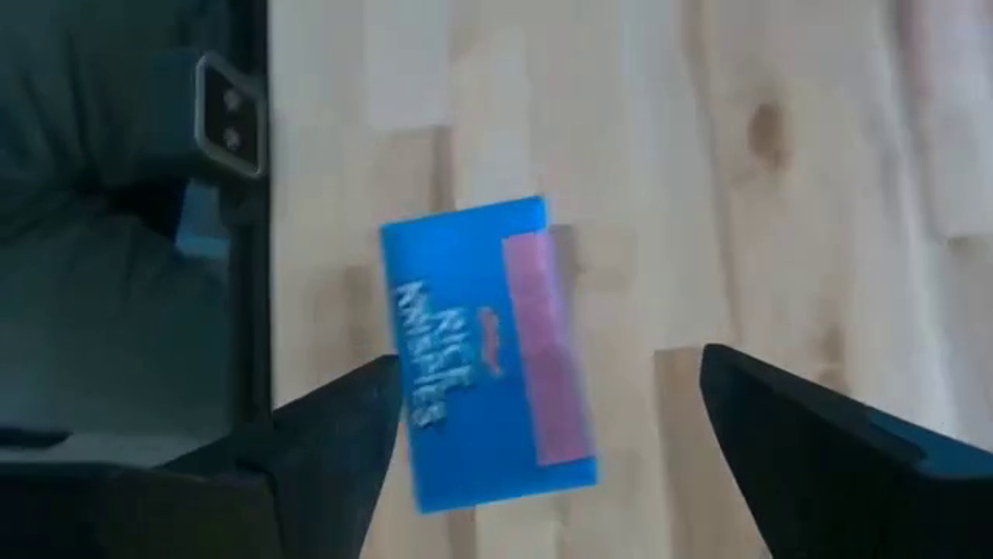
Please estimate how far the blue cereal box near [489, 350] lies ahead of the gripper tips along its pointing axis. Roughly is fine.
1 cm
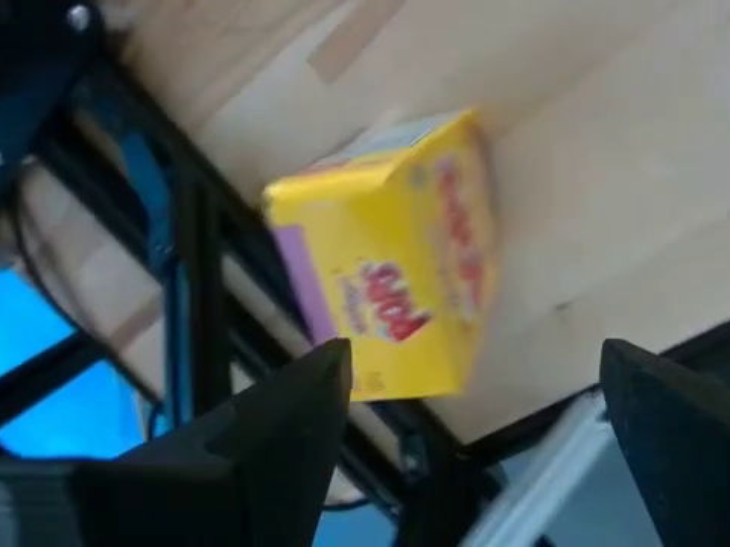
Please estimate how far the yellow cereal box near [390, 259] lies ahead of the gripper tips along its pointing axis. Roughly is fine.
3 cm
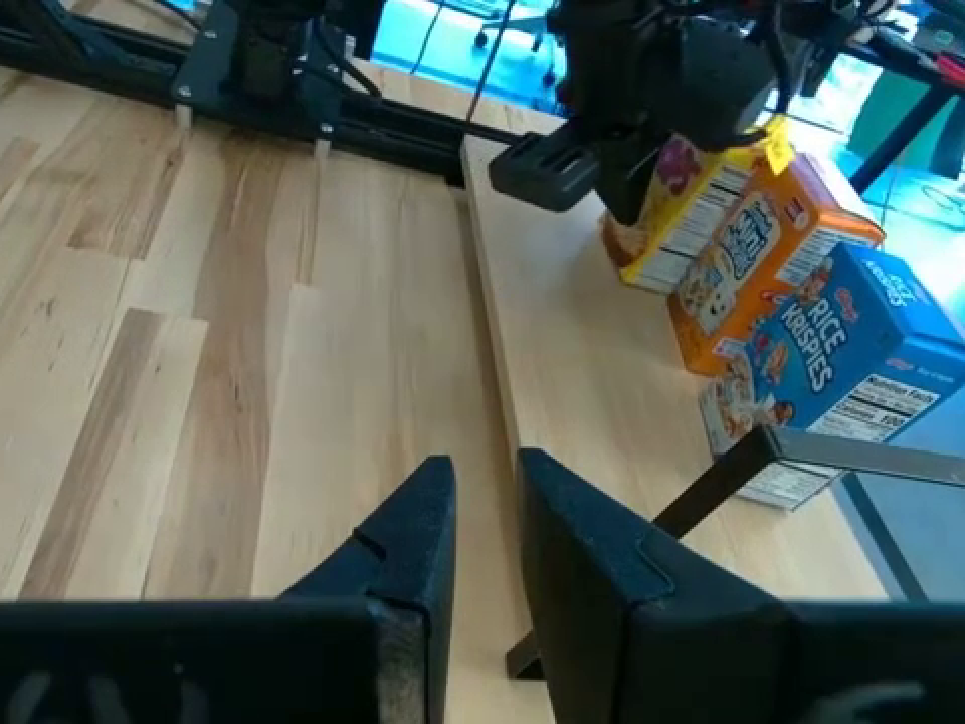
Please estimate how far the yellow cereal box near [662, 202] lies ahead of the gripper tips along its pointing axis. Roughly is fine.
34 cm
